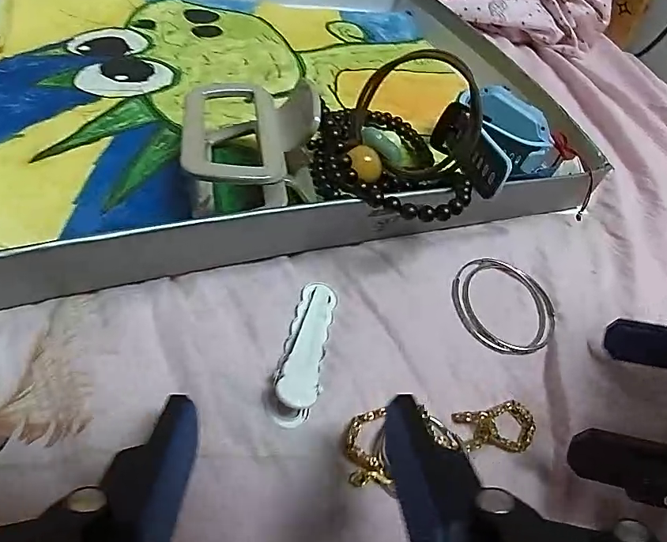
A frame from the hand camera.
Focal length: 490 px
the point at (360, 525) depth (inches): 5
distance between the point at (175, 159) and the point at (627, 472) (inches): 8
the point at (627, 472) distance from viewpoint (inches): 5
larger camera distance the point at (555, 536) or the point at (175, 159): point at (175, 159)
the point at (533, 56) depth (from camera) (inches): 16
estimated depth of the point at (262, 415) (inches): 5
the point at (250, 268) distance to camera (inches): 7
